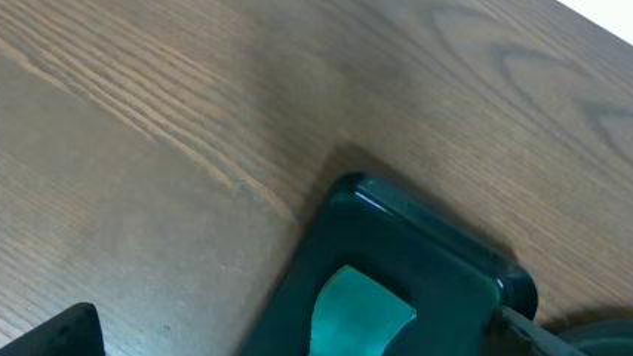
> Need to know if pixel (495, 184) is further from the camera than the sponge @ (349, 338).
Yes.
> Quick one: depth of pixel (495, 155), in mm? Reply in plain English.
Pixel (495, 155) lies at roughly 458 mm from the camera.
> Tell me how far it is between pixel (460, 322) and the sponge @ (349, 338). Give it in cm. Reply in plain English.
Going straight from pixel (460, 322) to the sponge @ (349, 338) covers 10 cm.
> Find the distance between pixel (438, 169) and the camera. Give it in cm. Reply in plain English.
The range from the camera to pixel (438, 169) is 44 cm.
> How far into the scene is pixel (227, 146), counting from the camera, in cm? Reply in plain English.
The range from the camera to pixel (227, 146) is 40 cm.
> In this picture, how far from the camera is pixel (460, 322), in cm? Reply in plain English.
Seen from the camera, pixel (460, 322) lies at a depth of 40 cm.
